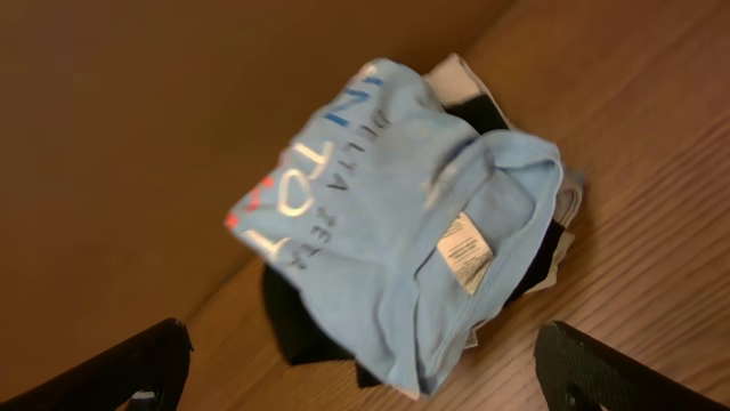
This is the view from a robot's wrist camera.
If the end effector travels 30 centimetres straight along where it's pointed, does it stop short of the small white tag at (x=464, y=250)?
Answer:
no
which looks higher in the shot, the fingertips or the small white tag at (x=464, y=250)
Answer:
the small white tag at (x=464, y=250)
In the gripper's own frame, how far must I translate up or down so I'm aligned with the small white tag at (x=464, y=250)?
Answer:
down: 48 millimetres
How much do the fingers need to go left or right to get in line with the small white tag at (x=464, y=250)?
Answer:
right: 62 millimetres
